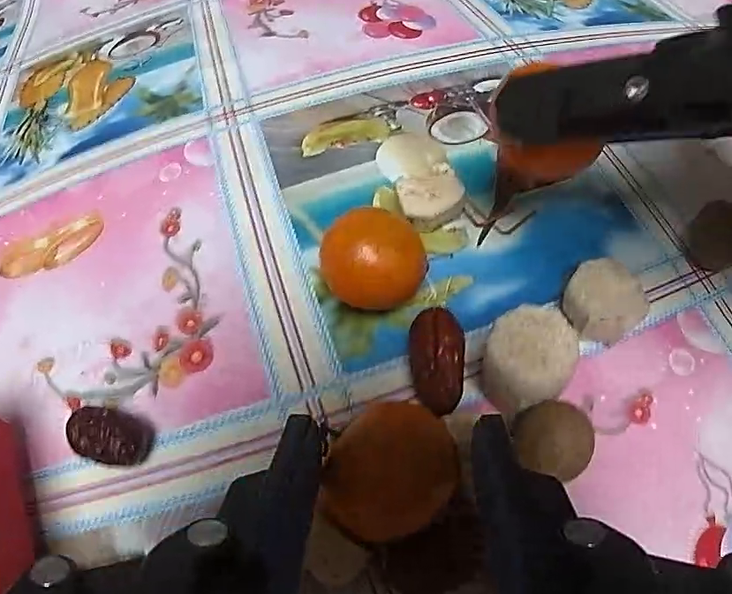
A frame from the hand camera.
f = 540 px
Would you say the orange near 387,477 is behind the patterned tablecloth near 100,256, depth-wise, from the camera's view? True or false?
false
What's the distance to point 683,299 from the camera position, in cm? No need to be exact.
17 cm
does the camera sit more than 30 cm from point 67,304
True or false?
false
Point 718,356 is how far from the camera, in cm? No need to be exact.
15 cm
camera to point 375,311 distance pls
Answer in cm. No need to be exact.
17 cm
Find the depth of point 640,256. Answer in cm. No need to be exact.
18 cm
